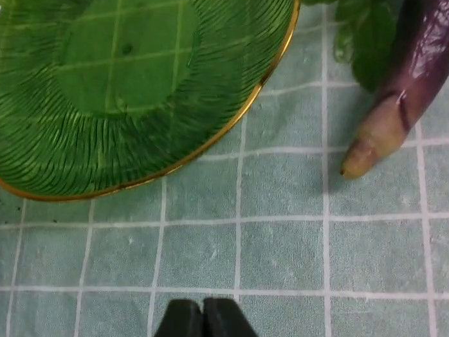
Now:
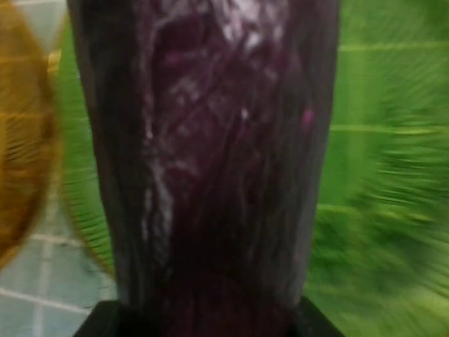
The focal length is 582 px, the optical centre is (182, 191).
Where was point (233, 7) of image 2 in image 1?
out of view
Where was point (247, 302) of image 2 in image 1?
moved
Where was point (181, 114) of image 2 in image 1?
moved
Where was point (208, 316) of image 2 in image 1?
moved
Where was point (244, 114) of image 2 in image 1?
moved
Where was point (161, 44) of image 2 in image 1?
moved
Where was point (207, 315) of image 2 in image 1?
moved
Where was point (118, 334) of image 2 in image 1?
on the gripper
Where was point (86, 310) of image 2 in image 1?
out of view
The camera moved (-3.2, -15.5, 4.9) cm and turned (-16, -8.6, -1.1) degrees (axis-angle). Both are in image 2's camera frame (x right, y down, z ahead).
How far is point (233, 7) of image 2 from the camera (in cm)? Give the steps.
Same point in image 1: out of view, so can't triangulate
Estimated depth ~ 7.0 cm
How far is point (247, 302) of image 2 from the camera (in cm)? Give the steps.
Same point in image 1: it moved, so can't triangulate
Estimated depth ~ 8.8 cm
